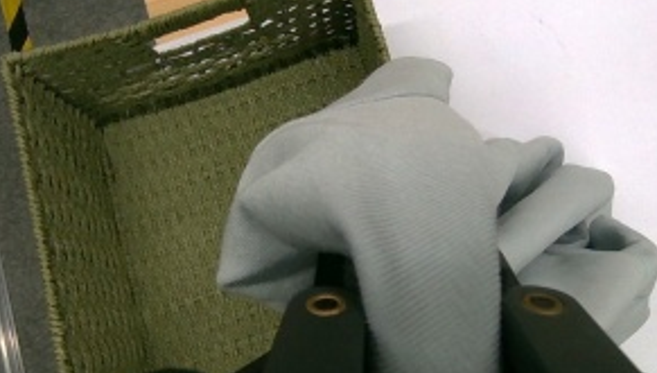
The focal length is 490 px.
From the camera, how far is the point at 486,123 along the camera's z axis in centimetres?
43.2

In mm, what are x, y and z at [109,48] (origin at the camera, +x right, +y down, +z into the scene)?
(-159, -100, 367)

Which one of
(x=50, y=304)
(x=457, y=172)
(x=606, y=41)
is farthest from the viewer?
(x=606, y=41)

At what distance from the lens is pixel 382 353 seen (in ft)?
0.239

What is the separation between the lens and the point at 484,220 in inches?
3.11

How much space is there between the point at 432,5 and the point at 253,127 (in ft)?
0.661

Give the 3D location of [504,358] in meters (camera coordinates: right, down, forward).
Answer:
(0.027, 0.026, 0.074)

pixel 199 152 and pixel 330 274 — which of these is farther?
pixel 199 152

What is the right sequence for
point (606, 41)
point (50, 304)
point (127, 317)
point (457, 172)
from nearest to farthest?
point (457, 172)
point (50, 304)
point (127, 317)
point (606, 41)

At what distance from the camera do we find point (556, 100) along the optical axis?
43.0cm

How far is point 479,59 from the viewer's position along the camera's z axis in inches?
17.46

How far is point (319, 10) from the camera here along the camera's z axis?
0.394 metres

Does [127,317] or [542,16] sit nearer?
[127,317]

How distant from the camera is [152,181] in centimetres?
44.0

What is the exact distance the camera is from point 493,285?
0.075 metres

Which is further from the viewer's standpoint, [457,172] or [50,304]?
[50,304]

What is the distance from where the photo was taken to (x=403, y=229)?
3.01 inches

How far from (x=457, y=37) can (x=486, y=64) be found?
3.7cm

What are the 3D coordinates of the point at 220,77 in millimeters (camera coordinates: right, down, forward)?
(-94, -94, 435)

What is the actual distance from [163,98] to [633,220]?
1.383 ft

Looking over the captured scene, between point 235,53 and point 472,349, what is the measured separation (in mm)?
378

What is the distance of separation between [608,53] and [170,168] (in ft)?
1.336

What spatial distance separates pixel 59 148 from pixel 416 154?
36.7cm
